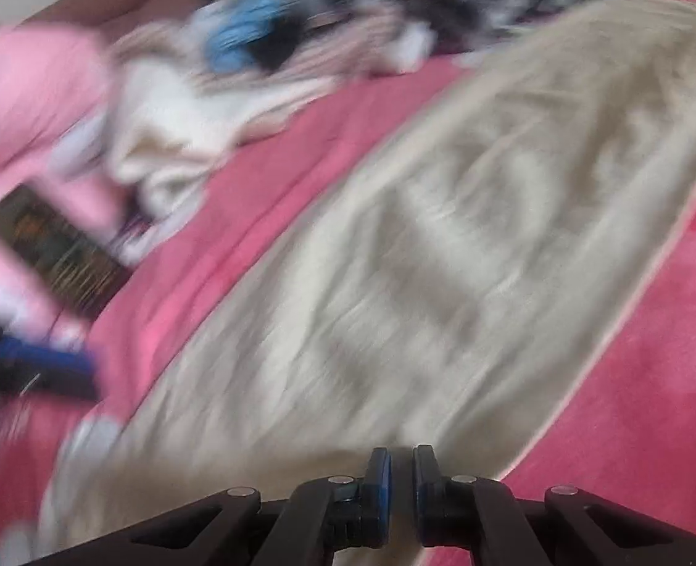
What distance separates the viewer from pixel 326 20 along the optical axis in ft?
1.320

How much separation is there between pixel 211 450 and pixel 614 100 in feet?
1.043

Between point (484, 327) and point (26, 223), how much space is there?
37.4 centimetres

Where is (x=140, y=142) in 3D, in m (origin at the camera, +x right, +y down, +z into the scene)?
(-0.174, -0.122, 0.347)

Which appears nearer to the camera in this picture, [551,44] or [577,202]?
[577,202]

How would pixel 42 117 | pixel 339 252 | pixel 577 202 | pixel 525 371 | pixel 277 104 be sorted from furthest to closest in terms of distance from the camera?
pixel 277 104 → pixel 42 117 → pixel 339 252 → pixel 577 202 → pixel 525 371

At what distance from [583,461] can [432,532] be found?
6.4 cm

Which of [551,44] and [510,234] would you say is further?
[551,44]

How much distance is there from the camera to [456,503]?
0.084m

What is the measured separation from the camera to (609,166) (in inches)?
8.14

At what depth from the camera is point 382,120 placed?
0.348m

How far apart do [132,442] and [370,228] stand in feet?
0.556

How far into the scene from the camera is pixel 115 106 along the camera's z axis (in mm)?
378

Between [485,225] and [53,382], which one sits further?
[485,225]

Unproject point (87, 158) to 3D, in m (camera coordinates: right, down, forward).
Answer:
(-0.253, -0.128, 0.387)

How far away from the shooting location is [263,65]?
413 millimetres

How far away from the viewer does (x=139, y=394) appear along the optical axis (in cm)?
23.5

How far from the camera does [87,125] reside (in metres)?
0.375

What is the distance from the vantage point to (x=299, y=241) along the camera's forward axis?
26.2 cm

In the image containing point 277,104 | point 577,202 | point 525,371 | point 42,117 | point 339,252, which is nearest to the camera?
point 525,371

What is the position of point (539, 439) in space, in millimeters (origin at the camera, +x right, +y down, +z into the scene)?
(59, 47, 127)

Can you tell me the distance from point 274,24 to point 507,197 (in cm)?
32.0

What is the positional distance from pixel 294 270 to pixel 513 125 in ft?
0.553
